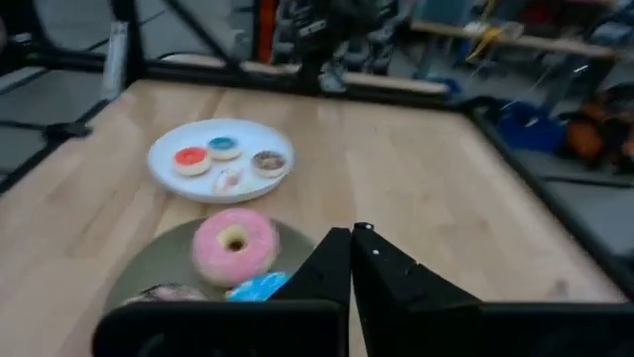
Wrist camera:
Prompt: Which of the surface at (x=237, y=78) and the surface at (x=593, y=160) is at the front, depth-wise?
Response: surface at (x=237, y=78)

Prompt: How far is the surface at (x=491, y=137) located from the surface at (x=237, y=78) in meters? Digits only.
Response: 0.55

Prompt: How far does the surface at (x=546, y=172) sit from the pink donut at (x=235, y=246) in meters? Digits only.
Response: 2.58

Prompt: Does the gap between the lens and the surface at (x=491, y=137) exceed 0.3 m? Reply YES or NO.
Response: YES

